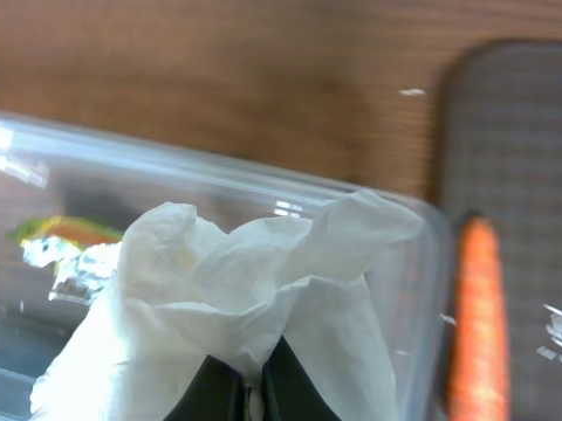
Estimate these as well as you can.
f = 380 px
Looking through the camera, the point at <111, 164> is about 0.257 m away.
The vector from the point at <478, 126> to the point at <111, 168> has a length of 0.247 m.
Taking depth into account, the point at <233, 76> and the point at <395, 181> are 0.131 m apart.
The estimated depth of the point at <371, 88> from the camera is 0.261 m.
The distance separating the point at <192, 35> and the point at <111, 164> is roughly 0.108 m.
